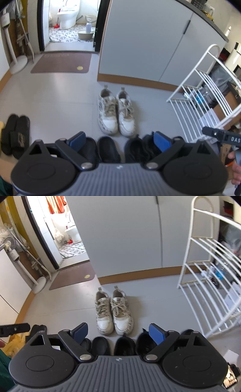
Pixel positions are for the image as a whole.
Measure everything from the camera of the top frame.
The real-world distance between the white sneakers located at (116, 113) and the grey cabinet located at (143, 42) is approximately 47.3 centimeters.
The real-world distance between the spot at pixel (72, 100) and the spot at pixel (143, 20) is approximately 66.3 centimeters.
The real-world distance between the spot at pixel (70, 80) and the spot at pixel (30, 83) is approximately 36.3 centimeters.
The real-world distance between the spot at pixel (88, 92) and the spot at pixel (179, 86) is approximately 68.7 centimeters.
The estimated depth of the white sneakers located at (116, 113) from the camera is 66.2 centimeters.
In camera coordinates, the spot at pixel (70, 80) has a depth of 80.5 centimeters.
